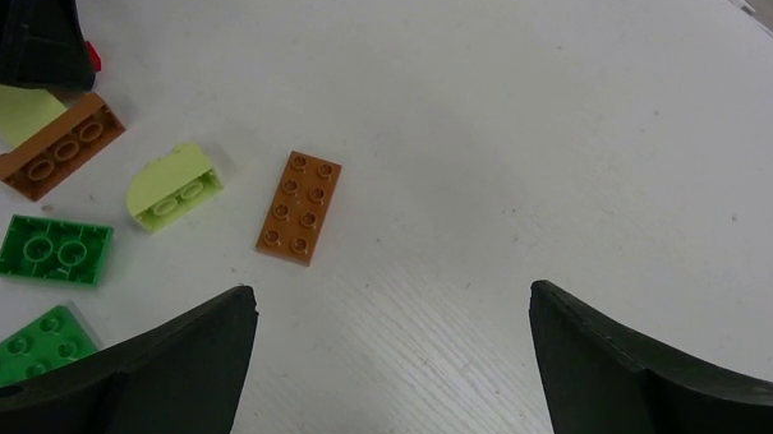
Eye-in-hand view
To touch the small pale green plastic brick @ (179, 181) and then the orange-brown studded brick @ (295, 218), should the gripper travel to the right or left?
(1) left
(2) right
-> 2
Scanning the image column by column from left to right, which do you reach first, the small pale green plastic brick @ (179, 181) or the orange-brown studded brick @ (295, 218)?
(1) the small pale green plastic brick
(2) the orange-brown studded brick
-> 1
